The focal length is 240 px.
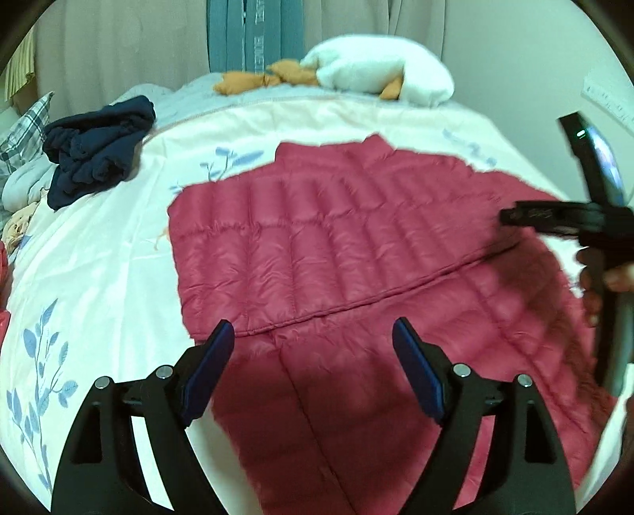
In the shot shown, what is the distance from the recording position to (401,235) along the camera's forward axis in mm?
205

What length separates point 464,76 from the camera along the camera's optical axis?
0.922 m

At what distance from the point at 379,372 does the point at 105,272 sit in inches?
12.49

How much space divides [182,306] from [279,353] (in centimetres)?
8.0

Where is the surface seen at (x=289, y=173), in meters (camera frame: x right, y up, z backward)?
(-0.029, 0.096, -0.265)

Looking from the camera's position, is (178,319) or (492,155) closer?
(178,319)

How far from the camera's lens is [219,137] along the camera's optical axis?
1.497 feet

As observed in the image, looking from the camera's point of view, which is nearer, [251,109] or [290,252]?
[290,252]

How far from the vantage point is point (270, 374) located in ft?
0.450

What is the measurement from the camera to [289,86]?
0.630m

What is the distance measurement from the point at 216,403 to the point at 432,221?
23.8 cm

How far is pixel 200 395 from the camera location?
6.9 cm

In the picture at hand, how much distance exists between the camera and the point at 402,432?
0.108 metres

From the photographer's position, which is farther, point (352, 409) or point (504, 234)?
point (504, 234)

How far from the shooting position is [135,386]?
0.062 m

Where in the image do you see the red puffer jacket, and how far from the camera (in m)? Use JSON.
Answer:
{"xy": [317, 237], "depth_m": 0.201}

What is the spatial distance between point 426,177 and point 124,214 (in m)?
0.451

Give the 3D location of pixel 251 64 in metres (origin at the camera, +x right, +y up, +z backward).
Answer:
(-0.315, 0.962, -0.904)
